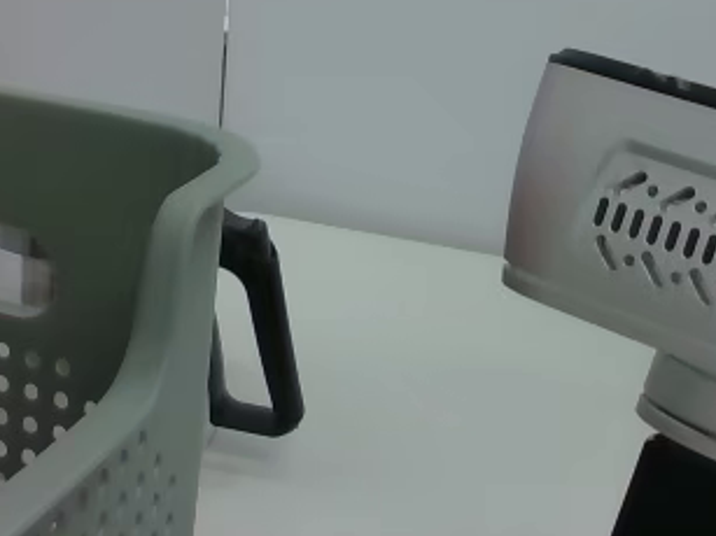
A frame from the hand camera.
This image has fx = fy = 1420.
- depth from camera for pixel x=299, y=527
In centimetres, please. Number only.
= 56.0
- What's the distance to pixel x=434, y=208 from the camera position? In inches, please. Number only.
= 36.6
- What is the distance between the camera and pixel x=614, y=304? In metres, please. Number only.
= 0.258
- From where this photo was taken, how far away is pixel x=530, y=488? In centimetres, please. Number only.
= 61.3
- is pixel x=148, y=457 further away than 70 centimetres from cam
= no
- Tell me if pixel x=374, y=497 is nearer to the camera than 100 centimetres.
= yes
